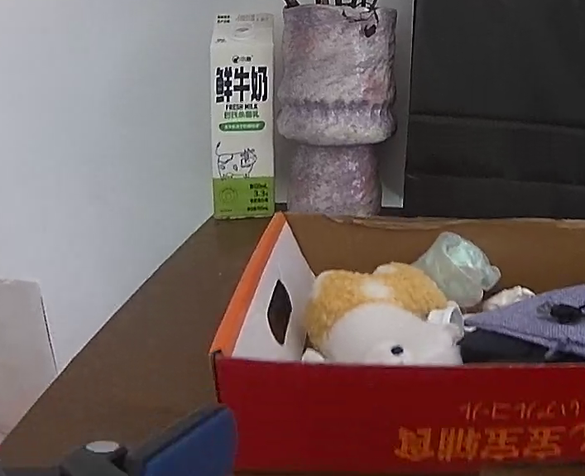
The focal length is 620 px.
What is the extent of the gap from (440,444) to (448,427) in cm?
1.2

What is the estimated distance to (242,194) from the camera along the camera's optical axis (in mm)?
715

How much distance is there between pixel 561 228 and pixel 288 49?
0.35 m

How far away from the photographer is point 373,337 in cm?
34.7

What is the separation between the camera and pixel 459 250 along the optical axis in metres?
0.44

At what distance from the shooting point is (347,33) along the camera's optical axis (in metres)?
0.61

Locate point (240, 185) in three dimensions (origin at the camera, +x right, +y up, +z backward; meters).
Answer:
(-0.061, 0.060, -0.713)

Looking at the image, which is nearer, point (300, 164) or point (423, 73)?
point (423, 73)

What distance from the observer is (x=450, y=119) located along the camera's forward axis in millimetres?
625

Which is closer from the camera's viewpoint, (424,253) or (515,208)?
(424,253)

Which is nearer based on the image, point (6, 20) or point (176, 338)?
point (176, 338)

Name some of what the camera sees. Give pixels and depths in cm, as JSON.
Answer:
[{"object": "vase", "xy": [338, 109], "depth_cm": 63.5}, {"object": "milk carton", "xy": [242, 117], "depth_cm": 68.7}]

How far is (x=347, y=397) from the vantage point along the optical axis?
0.28 m

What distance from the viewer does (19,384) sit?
3.370ft

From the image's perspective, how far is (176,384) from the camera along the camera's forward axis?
15.62 inches

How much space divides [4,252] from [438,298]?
0.79 m

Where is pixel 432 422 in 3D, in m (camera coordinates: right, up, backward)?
(0.065, -0.088, -0.281)

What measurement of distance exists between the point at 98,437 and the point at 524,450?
9.47 inches
